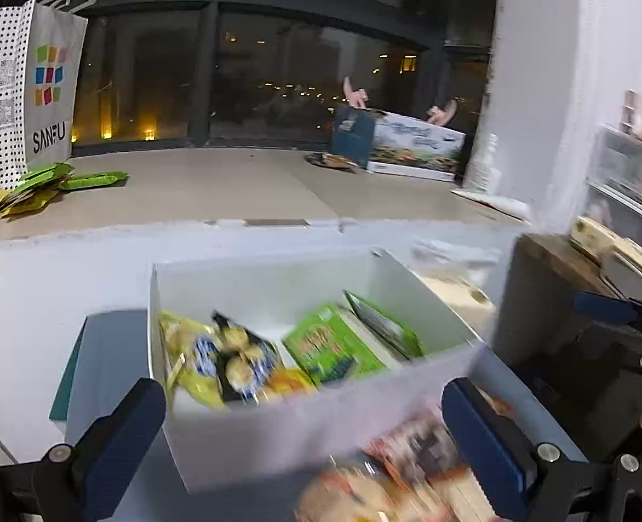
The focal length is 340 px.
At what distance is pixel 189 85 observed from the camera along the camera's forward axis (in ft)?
2.535

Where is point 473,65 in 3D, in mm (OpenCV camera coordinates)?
(484, -623, 855)

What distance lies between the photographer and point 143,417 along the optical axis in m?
0.083

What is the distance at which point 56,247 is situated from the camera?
1.107 feet

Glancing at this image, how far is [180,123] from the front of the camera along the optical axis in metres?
0.821

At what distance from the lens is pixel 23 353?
1.214ft

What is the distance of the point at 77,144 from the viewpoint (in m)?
0.714

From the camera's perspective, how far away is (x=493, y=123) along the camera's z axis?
0.784m

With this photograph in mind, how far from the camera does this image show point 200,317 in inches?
14.85

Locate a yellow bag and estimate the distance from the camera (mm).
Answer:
[192, 359], 290 mm

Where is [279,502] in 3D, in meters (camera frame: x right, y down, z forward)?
(-0.034, 0.206, 0.234)

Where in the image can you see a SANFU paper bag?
(33,90)

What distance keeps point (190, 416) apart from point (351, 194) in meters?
0.504

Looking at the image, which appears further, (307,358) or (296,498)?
(307,358)

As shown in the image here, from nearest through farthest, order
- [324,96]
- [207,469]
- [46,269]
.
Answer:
[207,469] → [46,269] → [324,96]

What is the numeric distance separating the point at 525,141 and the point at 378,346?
27.27 inches

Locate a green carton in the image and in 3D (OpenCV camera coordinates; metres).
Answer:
(334, 348), at (0.016, 0.099, 0.375)

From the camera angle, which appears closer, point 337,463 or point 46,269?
point 337,463

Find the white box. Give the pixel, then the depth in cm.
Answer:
[313,430], 23.4 cm

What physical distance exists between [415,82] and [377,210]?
2.343ft

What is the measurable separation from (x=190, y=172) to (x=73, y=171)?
0.961 feet
